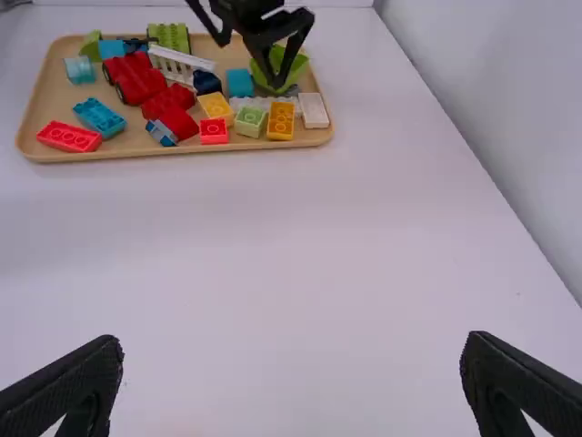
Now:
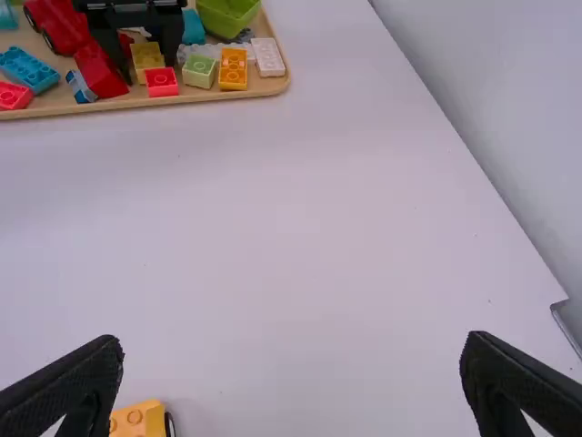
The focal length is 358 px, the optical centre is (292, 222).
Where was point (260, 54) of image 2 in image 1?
[306, 107]
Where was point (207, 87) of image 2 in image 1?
[256, 137]
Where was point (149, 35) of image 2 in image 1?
[206, 88]
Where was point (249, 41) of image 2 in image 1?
[296, 95]
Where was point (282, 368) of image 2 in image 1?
[315, 419]
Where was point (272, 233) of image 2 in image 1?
[311, 280]
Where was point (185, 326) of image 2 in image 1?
[223, 367]
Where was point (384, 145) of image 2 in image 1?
[423, 198]
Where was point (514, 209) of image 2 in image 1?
[560, 269]
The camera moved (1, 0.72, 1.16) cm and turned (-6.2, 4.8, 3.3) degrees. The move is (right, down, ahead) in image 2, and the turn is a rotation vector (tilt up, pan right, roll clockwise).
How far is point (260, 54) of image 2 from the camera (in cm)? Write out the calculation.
Match in image 1: (306, 107)
Lens distortion: small
Corrected for the turn = (306, 107) rotated by (6.2, -4.8, -3.3) degrees = (268, 63)
Parallax in y = 63 − 54 = 9 px, too small to triangulate
Depth by eye ≈ 45.7 cm
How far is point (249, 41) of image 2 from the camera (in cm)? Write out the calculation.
Match in image 1: (296, 95)
Lens distortion: small
Corrected for the turn = (296, 95) rotated by (6.2, -4.8, -3.3) degrees = (257, 50)
Parallax in y = 50 − 41 = 9 px, too small to triangulate
Depth by eye ≈ 47.2 cm
